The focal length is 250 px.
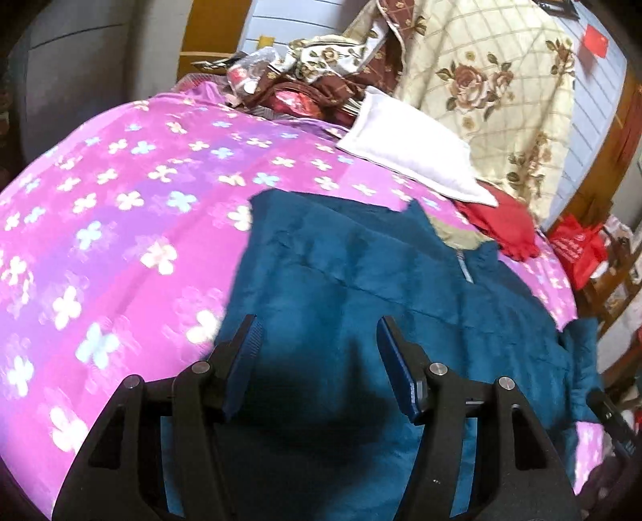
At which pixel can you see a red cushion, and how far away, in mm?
[501,224], 484 mm

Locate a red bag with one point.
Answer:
(577, 249)

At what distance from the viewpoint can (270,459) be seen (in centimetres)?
10.5

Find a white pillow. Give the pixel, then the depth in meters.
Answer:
(409, 148), 0.537 meters

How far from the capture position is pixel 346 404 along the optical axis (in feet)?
0.451

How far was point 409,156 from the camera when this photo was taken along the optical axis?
0.532m

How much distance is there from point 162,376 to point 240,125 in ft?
1.672

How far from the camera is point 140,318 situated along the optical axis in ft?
0.511

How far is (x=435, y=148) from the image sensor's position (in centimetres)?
55.4

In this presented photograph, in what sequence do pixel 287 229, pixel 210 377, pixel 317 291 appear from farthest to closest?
1. pixel 287 229
2. pixel 317 291
3. pixel 210 377

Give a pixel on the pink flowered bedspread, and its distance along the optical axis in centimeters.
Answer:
[120, 208], 21.9 centimeters

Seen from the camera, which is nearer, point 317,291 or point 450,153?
point 317,291

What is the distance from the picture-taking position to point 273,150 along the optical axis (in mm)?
413

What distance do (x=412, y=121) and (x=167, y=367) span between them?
0.757 metres

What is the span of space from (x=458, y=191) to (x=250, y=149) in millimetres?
488

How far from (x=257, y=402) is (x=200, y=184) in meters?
0.272

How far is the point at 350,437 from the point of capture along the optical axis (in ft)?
0.407

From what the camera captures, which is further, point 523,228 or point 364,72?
point 364,72

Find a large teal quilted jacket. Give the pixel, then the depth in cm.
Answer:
(361, 288), 19.9 cm

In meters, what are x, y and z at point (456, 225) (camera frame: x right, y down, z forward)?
(0.285, -0.074, 0.447)

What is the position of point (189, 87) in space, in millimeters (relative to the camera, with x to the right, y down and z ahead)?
(-400, -544, 552)

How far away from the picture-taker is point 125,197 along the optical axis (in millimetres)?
232

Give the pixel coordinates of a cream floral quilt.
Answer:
(489, 80)
